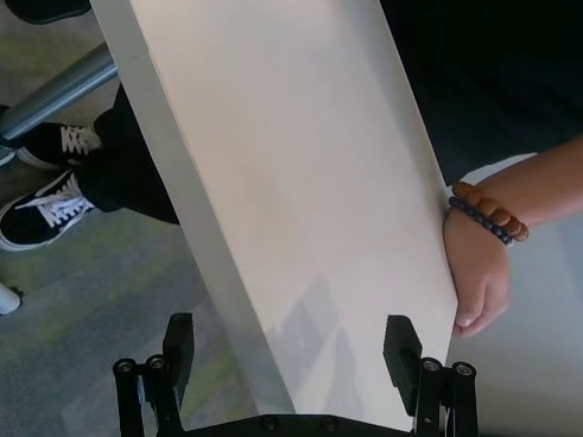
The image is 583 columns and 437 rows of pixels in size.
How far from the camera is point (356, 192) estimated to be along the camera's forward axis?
0.266 meters

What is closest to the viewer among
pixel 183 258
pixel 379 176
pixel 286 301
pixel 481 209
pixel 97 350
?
pixel 286 301

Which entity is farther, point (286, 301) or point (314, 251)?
point (314, 251)

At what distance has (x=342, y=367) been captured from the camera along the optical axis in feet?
0.653

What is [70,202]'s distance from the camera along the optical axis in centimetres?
89.3

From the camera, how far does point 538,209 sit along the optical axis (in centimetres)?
39.3

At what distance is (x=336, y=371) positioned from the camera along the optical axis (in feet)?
0.634

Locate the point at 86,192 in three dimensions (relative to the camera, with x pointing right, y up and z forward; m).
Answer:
(-0.406, 0.050, 0.897)

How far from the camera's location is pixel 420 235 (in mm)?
358

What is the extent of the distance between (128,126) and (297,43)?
2.292ft

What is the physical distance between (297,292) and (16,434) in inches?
33.94

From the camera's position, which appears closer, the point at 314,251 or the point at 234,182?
the point at 234,182

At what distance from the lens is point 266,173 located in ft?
0.607

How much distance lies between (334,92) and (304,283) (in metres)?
0.136

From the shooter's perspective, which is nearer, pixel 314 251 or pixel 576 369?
pixel 314 251

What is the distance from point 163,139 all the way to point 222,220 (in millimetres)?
33

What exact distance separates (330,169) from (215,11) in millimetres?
97

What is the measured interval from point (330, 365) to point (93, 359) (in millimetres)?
917

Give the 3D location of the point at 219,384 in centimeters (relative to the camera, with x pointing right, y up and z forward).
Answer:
(-19.7, -44.8, 127.2)

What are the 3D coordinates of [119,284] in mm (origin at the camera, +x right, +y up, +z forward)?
(-399, -153, 1064)

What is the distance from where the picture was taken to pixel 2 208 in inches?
33.33

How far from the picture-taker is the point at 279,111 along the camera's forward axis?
21.0cm

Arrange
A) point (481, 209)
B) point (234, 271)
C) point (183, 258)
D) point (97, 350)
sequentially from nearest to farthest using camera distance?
1. point (234, 271)
2. point (481, 209)
3. point (97, 350)
4. point (183, 258)
